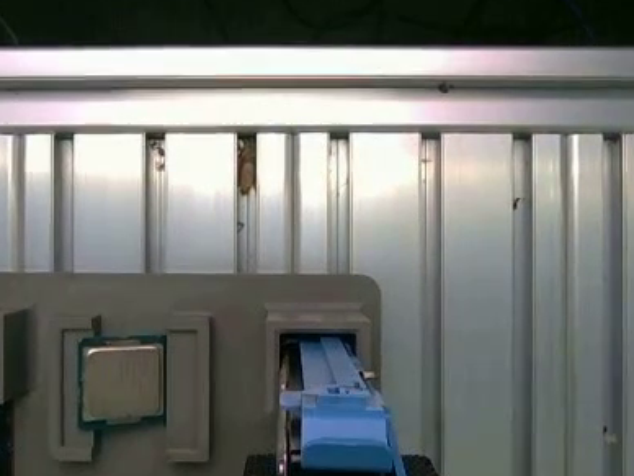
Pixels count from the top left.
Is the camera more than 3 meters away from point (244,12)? nope
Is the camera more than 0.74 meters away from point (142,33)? yep
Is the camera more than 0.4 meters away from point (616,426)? nope
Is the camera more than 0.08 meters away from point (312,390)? yep
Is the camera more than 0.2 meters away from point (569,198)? yep
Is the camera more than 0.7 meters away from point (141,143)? nope
